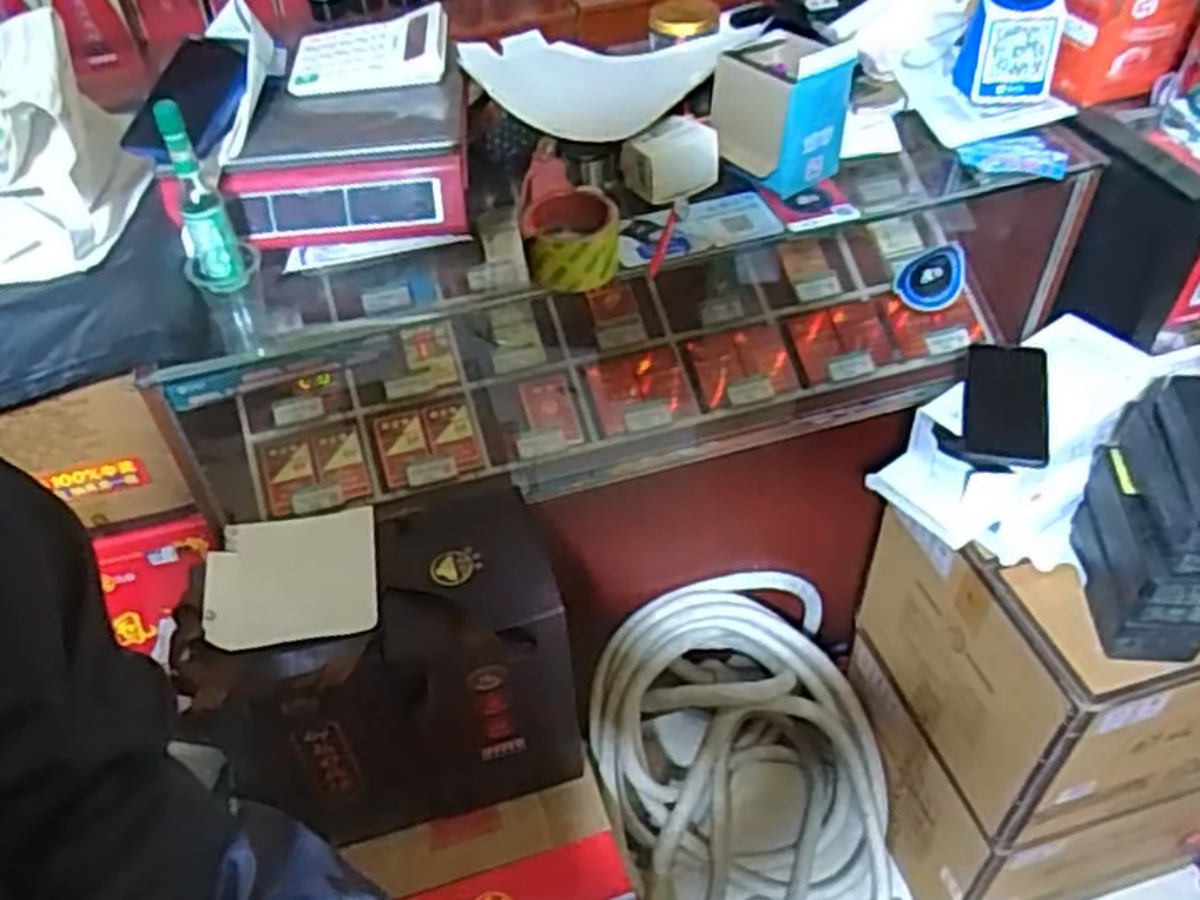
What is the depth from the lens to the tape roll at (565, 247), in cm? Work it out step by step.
Edges: (574, 187), (574, 294)
Actual span parallel to the image plane ≈ 10.5 cm
Span in pixels = 294 - 187 = 107 px
Focal length ≈ 970 px
Distance = focal length × actual span / span in pixels = 970 × 10.5 / 107 = 95.2 cm
